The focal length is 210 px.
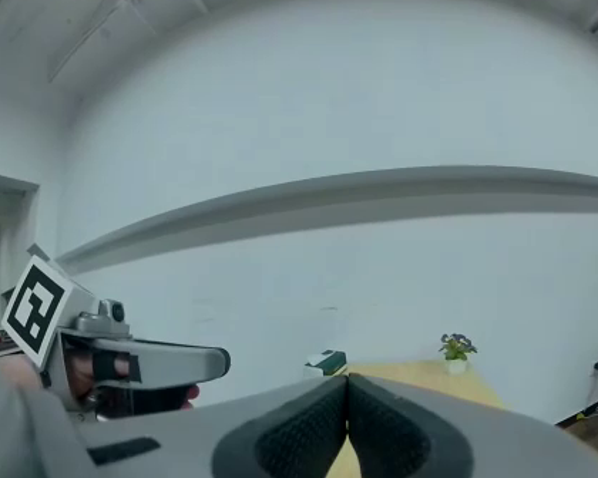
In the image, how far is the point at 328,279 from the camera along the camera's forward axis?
0.86 m

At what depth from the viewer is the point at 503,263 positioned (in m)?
0.64

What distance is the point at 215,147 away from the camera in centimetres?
90.7

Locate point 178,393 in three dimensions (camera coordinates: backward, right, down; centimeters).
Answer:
(-16.3, -11.8, 13.4)

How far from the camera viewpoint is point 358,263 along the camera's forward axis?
2.735 feet

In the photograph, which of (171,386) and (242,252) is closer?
(171,386)

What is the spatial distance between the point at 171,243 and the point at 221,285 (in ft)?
1.30

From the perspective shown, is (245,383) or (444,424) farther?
(245,383)

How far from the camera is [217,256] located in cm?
103.5

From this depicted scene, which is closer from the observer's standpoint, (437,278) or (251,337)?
(437,278)

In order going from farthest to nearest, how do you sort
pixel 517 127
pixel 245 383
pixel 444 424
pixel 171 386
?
pixel 245 383 → pixel 517 127 → pixel 171 386 → pixel 444 424

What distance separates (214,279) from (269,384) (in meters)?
0.56

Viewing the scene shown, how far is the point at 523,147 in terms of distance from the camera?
0.55 m

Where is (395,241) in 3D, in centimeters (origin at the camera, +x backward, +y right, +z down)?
(-80.1, 38.0, 0.2)

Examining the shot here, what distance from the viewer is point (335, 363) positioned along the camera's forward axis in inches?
27.39

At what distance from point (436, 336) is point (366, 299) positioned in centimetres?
33.7

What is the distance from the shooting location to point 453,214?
0.74 metres

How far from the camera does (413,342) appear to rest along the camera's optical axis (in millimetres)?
718

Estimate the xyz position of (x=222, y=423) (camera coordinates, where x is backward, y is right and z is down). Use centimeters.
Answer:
(-5.5, -2.8, 5.7)

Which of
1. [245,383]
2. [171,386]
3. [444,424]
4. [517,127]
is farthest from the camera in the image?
[245,383]

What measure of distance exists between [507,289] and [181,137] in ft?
5.34

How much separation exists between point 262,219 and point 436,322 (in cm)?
86.6

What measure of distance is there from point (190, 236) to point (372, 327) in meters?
0.98
